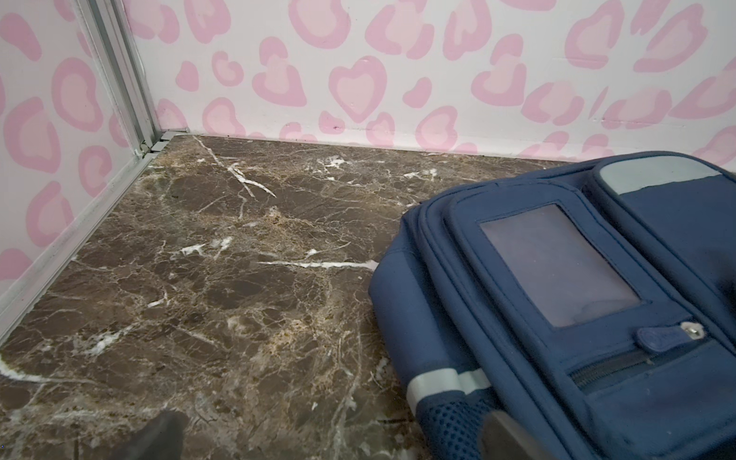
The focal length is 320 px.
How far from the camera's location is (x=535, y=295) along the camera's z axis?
0.20 meters

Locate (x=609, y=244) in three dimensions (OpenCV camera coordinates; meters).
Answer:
(0.167, 0.011, 0.245)

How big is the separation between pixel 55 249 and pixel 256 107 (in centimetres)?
28.2

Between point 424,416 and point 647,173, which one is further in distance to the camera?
point 647,173

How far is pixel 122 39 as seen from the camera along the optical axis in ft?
1.14

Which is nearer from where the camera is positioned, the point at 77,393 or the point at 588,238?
the point at 77,393

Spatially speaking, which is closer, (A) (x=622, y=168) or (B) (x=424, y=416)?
(B) (x=424, y=416)

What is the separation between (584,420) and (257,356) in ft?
0.59

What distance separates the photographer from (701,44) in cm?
42.0

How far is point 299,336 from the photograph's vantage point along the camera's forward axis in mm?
215

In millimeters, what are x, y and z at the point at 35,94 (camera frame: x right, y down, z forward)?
(-321, -123, 273)

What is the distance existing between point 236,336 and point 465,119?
0.39m

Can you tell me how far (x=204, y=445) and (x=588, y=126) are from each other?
1.793ft

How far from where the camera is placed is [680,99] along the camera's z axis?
1.495ft

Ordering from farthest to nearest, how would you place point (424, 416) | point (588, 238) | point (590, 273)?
point (588, 238)
point (590, 273)
point (424, 416)

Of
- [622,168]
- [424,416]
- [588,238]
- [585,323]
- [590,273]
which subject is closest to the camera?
[424,416]

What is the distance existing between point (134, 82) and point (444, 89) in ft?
1.29

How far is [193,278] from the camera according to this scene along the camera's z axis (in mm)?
238

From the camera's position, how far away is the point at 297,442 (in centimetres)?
16.9

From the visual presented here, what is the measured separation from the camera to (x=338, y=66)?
1.323 ft

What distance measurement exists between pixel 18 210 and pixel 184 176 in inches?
5.89

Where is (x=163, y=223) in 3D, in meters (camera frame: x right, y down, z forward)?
(-0.194, -0.006, 0.278)

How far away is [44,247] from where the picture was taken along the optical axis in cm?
28.7
